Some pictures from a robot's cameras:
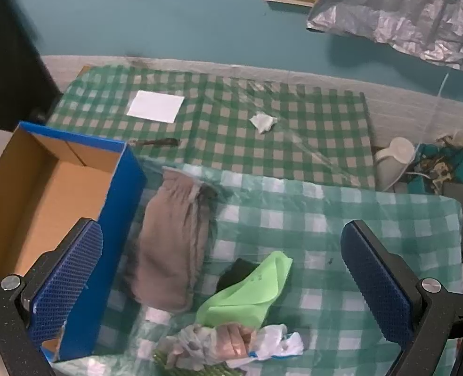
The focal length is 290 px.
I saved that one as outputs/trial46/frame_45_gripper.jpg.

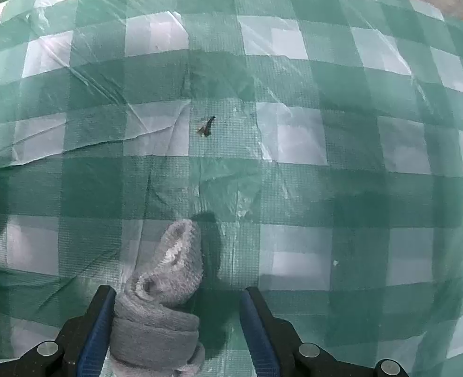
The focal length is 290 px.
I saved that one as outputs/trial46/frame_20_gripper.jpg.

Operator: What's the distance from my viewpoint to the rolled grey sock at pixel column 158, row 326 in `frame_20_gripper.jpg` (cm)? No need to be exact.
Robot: ~10 centimeters
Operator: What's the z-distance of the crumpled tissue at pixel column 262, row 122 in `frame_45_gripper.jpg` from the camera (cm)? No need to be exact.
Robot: ~92 centimeters
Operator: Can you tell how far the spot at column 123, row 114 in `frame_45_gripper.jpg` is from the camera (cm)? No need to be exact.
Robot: ~97 centimeters
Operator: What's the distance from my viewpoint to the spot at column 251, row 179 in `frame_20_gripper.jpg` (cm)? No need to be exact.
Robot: ~13 centimeters
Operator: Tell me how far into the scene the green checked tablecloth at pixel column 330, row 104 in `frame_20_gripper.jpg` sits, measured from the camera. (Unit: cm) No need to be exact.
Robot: ~14 centimeters
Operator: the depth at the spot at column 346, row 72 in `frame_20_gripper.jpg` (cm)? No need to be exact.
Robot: ~15 centimeters
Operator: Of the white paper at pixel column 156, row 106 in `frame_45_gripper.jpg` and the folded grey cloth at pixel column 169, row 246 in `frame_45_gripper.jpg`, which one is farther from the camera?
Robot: The white paper
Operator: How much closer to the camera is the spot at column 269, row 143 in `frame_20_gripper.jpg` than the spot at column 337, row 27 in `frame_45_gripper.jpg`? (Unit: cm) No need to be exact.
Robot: 50 centimeters
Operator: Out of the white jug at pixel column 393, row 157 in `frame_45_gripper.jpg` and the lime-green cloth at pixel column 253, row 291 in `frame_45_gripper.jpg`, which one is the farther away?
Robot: The white jug
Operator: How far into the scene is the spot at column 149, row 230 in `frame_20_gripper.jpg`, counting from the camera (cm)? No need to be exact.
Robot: ~13 centimeters
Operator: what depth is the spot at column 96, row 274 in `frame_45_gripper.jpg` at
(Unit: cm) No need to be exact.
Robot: ~34 centimeters
